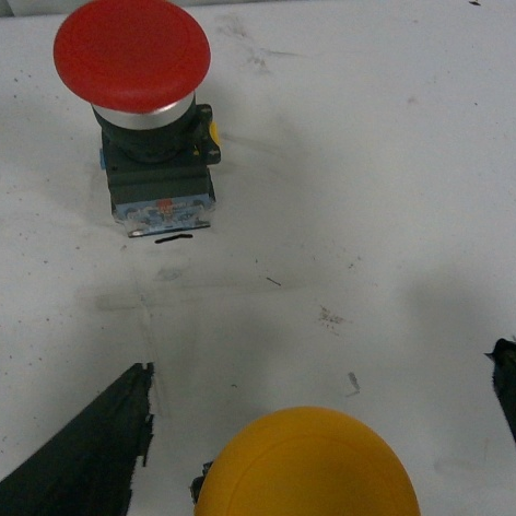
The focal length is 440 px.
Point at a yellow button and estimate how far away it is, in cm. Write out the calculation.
Position in the image: (306, 471)
Edges: (211, 465), (402, 465)
Apparent size = 402 - 211 = 191 px
True size: about 3.4 cm
Distance = focal length * true size / apparent size = 440 * 3.4 / 191 = 7.8 cm
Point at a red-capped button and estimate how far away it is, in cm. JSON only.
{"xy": [133, 56], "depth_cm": 11.0}
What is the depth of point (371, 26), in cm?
23.1
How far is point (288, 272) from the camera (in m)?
0.17
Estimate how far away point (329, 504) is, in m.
0.07
